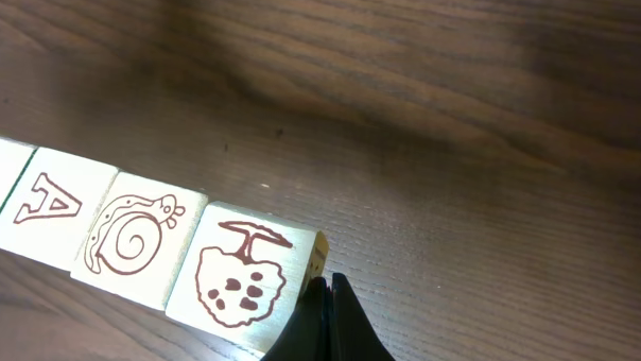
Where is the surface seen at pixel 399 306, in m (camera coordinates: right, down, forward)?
(0.044, 0.070, 0.191)

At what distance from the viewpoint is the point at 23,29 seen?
0.901 ft

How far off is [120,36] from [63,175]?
0.18m

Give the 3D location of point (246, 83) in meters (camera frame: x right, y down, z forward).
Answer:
(-0.049, -0.064, 0.227)

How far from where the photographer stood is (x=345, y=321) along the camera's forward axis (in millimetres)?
67

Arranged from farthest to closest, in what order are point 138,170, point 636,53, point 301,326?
point 138,170, point 636,53, point 301,326

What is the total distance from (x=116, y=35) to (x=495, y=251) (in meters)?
0.29

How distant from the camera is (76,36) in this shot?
10.33 inches

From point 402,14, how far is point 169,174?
182mm

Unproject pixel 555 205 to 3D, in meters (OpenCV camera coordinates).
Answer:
(0.124, 0.013, 0.180)

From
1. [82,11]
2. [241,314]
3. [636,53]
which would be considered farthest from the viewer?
[82,11]

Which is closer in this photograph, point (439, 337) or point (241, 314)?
point (241, 314)

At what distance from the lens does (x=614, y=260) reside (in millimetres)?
172

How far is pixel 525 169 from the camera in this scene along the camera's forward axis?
185 mm

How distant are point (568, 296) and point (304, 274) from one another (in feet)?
0.52

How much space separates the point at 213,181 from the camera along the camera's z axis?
22.3 centimetres

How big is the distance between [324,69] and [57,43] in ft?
0.71

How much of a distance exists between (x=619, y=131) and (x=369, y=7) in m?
0.15

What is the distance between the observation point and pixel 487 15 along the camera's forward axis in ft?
0.65

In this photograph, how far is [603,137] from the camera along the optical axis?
179mm

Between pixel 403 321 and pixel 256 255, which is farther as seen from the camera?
pixel 403 321

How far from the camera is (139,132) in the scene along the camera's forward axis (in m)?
0.24

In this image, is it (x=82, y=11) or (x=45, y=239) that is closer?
(x=45, y=239)
